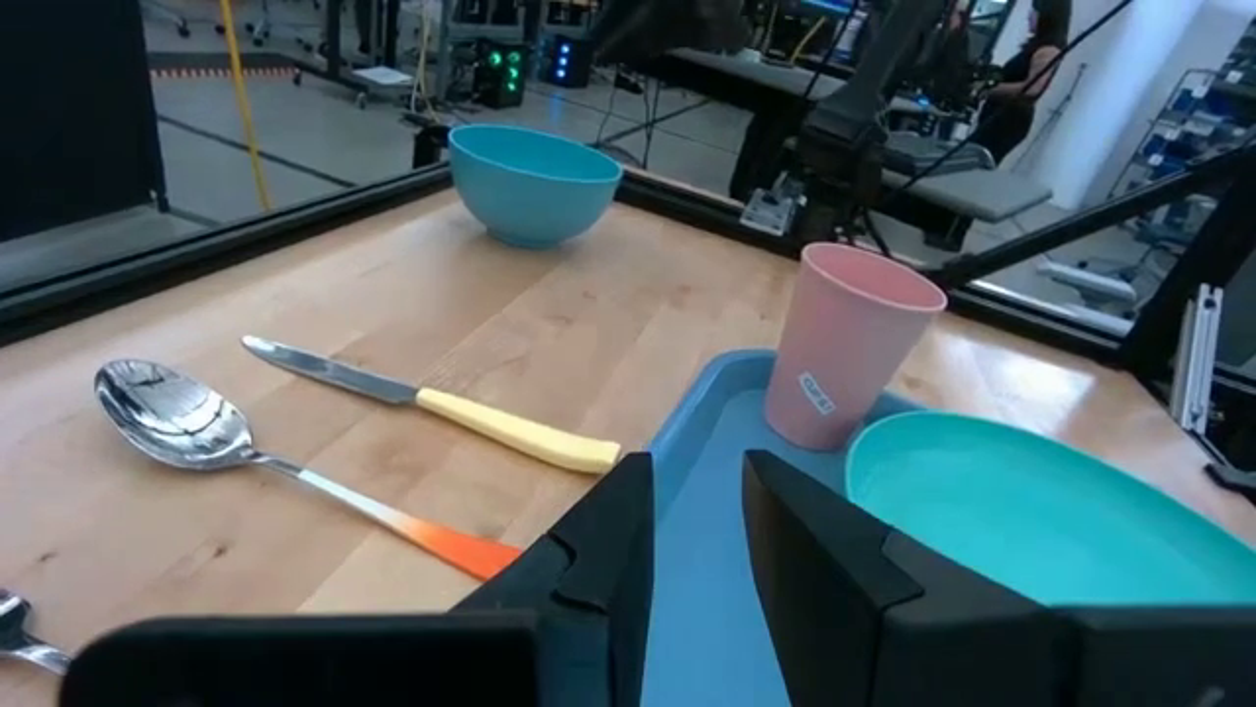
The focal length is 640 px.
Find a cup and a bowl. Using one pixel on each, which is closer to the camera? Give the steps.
Cup: at (866, 305), depth: about 33.1 cm
Bowl: at (534, 179), depth: about 49.9 cm
Compare the depths: 33.1 < 49.9
Answer: cup
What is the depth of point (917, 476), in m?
0.366
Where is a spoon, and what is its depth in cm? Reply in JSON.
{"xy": [167, 411], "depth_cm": 25.2}
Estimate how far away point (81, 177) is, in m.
2.023
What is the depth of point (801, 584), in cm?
7.8
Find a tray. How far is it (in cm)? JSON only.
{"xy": [709, 645], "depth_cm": 24.7}
